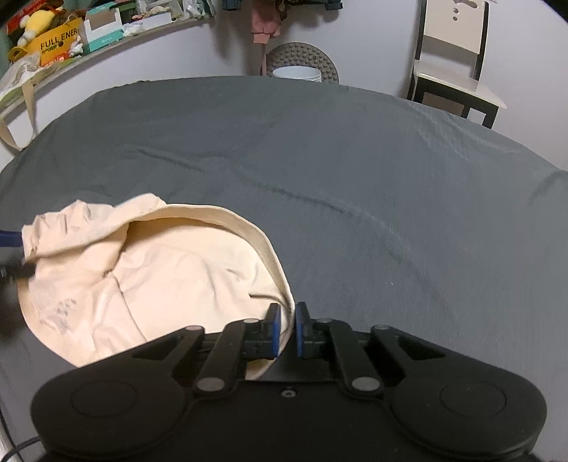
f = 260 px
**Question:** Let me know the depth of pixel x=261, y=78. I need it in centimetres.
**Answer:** Around 42.7 cm

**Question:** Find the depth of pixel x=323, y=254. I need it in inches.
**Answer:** Around 7.2 in

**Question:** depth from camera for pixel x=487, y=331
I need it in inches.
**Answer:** Around 5.5 in

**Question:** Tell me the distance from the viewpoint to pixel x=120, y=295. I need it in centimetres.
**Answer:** Around 14.0 cm

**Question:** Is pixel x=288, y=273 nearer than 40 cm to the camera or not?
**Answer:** Yes

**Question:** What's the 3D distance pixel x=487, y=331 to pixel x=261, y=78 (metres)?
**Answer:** Around 0.514 m

